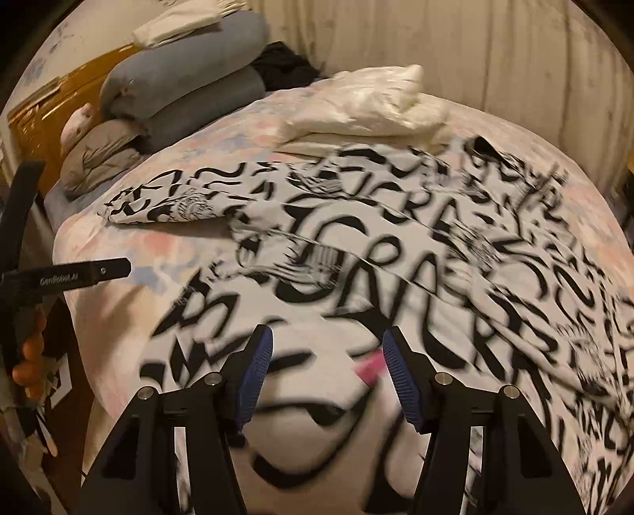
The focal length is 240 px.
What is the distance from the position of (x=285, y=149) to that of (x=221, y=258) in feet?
1.226

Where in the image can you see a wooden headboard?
(51, 107)

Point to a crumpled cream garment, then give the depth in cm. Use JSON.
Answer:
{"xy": [364, 107], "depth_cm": 45.0}

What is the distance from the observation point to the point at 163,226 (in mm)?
386

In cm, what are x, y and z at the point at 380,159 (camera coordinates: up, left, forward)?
(22.5, -12.2, 45.9)

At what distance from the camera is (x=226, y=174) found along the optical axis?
1.661 feet

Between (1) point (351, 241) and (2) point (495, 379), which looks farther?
(1) point (351, 241)

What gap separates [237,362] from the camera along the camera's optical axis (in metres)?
0.086

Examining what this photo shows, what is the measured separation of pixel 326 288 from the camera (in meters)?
0.297

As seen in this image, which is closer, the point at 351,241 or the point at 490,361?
the point at 490,361

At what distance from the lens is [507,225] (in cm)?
37.3

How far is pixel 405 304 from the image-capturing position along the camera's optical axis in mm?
276

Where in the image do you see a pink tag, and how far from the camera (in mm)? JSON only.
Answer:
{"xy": [370, 366], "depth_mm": 224}

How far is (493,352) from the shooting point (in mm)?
221

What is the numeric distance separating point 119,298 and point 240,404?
0.361m

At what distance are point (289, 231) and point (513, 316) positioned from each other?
0.340 meters

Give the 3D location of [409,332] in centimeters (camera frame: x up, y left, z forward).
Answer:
(-7.0, -9.6, 25.1)

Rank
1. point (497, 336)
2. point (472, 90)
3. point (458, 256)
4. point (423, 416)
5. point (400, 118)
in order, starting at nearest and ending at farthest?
point (423, 416)
point (497, 336)
point (458, 256)
point (400, 118)
point (472, 90)

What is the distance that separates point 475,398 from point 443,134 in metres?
0.717

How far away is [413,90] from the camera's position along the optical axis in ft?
1.580
